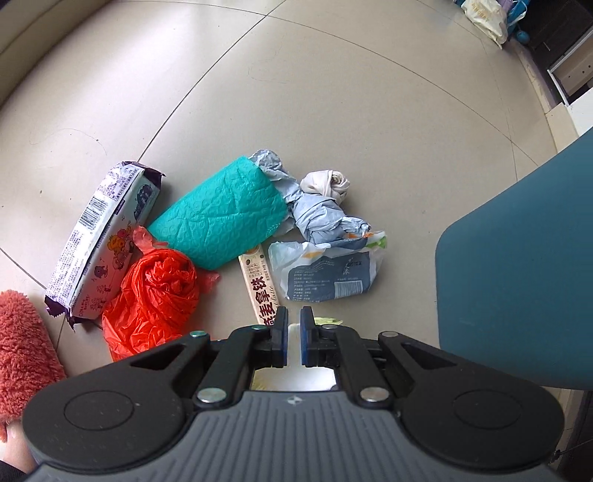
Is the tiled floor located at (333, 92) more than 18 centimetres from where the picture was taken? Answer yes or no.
yes

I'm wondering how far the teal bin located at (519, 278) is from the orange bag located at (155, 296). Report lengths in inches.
~12.7 inches

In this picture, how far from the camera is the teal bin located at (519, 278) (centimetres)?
~18.5 centimetres

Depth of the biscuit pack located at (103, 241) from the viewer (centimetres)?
~21.7 centimetres

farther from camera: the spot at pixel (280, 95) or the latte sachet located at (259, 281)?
the spot at pixel (280, 95)

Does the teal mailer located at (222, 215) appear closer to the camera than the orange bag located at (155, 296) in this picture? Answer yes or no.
no

